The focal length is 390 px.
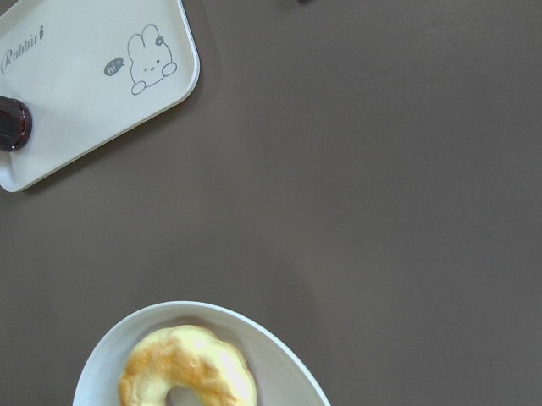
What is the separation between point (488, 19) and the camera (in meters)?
0.279

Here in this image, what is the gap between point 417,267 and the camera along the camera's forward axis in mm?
293

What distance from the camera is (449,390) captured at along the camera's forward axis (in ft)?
0.922

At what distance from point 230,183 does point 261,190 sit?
0.103 feet

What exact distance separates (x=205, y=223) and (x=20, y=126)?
274mm

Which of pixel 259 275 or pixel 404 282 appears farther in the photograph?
pixel 259 275

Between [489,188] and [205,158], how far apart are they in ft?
0.780

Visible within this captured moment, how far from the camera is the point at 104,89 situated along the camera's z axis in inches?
16.76

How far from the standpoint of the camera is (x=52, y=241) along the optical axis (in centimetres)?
44.8

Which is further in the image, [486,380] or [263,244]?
[263,244]

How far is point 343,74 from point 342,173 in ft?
0.269

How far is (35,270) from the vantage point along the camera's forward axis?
1.498 ft

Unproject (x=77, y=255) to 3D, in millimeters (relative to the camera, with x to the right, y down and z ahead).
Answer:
(-214, 60, 431)

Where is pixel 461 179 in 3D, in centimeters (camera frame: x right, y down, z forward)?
(13.7, -1.6, 28.2)

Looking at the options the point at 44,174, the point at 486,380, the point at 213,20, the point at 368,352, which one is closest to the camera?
the point at 486,380

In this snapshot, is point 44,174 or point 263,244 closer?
point 263,244

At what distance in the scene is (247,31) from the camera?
357 mm

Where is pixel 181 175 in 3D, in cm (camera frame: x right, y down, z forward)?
(-8.8, -2.6, 38.0)

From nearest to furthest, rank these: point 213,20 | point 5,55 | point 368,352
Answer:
point 368,352
point 213,20
point 5,55

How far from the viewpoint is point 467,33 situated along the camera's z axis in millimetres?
284

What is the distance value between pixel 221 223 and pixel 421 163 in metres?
0.179

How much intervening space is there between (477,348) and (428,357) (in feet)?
0.110

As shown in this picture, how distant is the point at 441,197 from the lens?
0.943 feet
